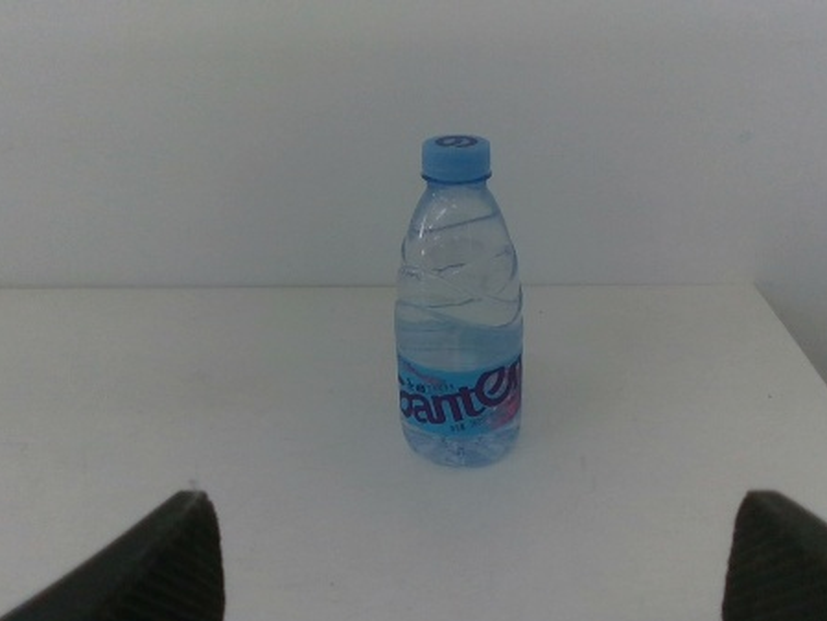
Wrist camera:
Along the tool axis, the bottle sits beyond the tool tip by 28 cm.
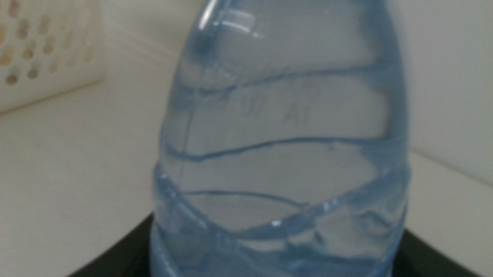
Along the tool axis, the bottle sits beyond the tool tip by 15 cm.
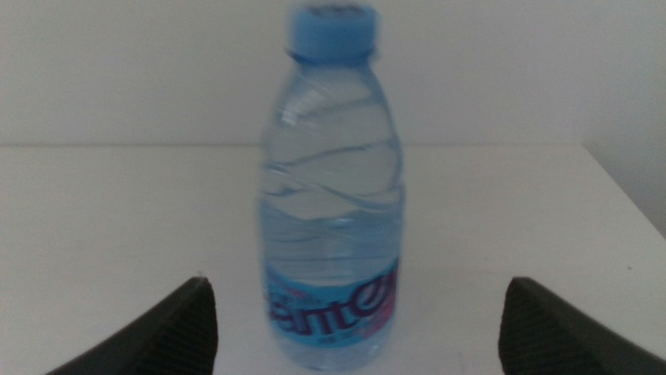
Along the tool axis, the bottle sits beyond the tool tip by 7 cm.
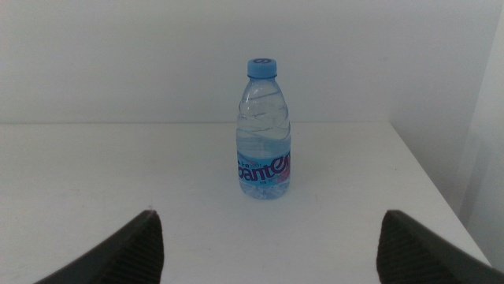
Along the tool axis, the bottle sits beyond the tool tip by 28 cm.
